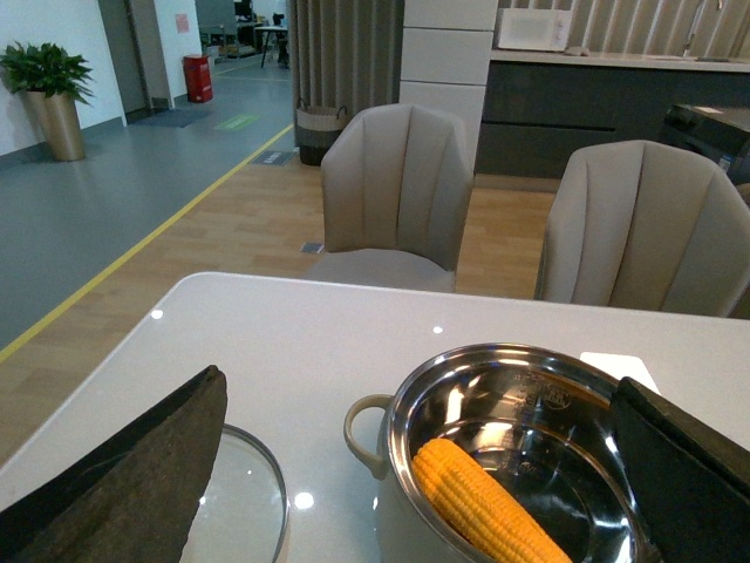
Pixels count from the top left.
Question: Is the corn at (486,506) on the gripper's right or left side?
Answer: right

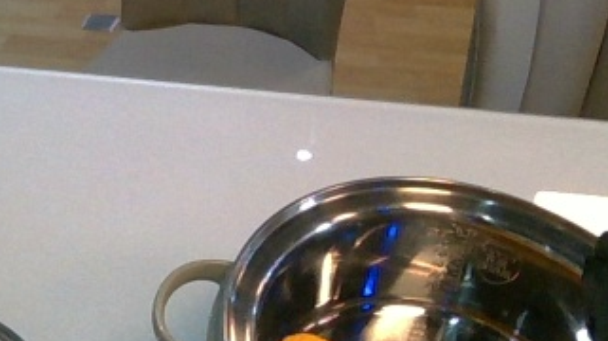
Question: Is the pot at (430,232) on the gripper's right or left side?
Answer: right

